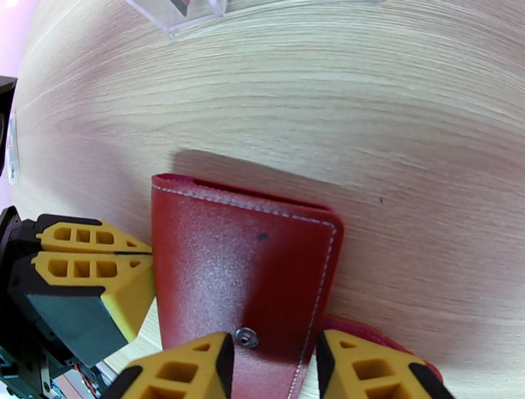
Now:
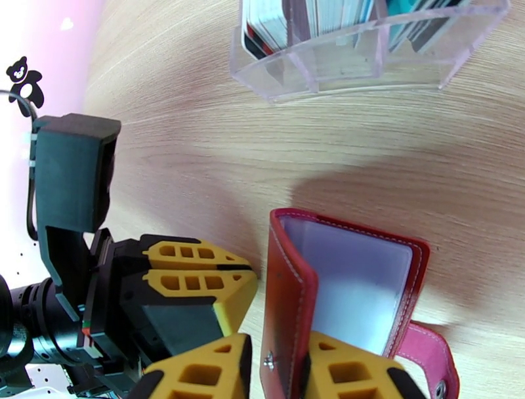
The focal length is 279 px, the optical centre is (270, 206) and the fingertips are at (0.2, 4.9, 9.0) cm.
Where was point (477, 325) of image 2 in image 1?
[443, 305]
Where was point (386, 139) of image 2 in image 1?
[304, 60]
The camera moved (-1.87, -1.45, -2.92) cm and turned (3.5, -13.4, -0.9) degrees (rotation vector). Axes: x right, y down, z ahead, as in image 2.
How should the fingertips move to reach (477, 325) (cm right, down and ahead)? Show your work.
Same point in image 1: (443, 305)
Lens distortion: too large to triangulate
Depth ≈ 8.8 cm
Right of the camera ≈ 9.5 cm
Down from the camera ≈ 5.4 cm
From the fingertips = (right, down, depth) - fingertips = (9.5, 5.4, 8.8) - (0.2, 4.9, 9.0) = (9.3, 0.5, -0.2) cm
Between the fingers? no
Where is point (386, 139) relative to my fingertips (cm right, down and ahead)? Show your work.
Same point in image 1: (304, 60)
Lens distortion: too large to triangulate
Depth ≈ 11.0 cm
Right of the camera ≈ 5.0 cm
Down from the camera ≈ -2.9 cm
From the fingertips = (right, down, depth) - fingertips = (5.0, -2.9, 11.0) - (0.2, 4.9, 9.0) = (4.8, -7.8, 2.0) cm
Between the fingers? no
